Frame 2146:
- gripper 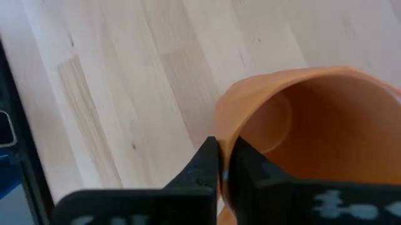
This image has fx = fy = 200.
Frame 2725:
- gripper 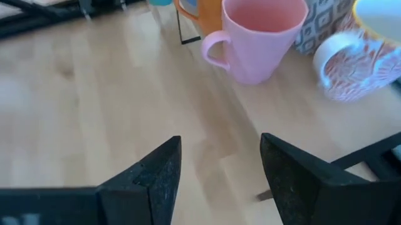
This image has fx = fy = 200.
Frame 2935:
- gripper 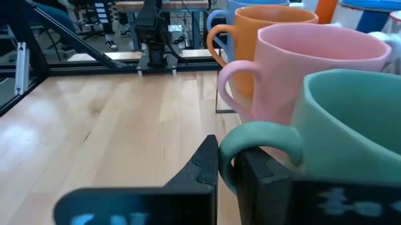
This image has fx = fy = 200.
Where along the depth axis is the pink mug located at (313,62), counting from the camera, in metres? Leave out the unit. 0.125
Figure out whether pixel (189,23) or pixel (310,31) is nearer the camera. pixel (310,31)
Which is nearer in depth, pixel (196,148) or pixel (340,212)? pixel (340,212)
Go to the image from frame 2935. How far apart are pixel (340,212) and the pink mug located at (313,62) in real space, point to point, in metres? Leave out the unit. 0.109
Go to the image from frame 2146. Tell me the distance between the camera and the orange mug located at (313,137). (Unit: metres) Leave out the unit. 0.157
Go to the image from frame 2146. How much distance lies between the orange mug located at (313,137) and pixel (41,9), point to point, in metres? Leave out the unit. 0.330
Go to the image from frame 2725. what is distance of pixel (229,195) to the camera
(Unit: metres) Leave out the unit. 0.352
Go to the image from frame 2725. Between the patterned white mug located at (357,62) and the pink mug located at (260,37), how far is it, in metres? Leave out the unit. 0.102
